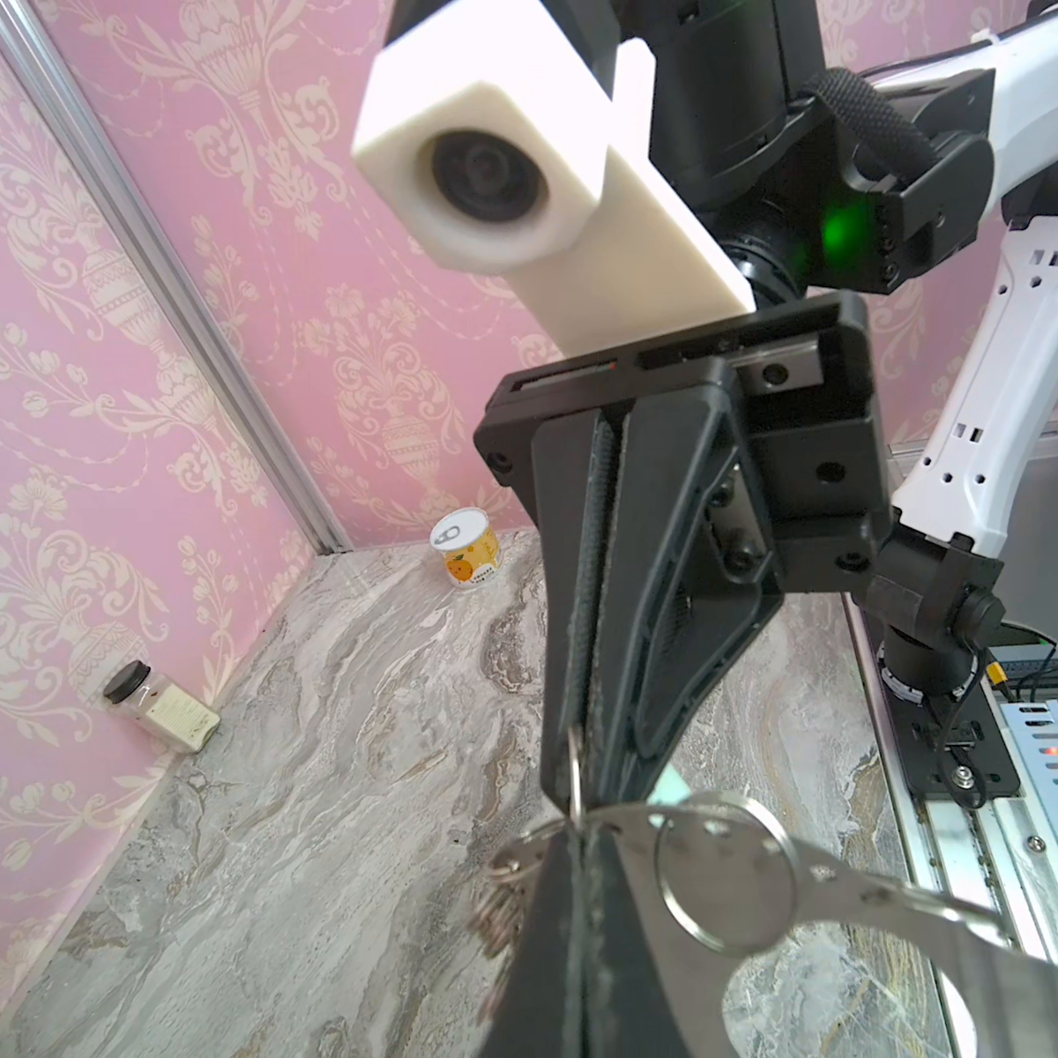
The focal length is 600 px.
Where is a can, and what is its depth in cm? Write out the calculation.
Pixel: (464, 538)
Edges: (450, 513), (483, 578)
Size in pixels = sqrt((483 - 450)^2 + (578 - 513)^2) = 73 px
Physical size: about 8.6 cm
Distance = focal length * physical size / size in pixels = 600 * 8.6 / 73 = 70.7 cm
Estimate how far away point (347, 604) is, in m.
0.785
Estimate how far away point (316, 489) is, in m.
0.896
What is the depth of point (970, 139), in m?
0.214
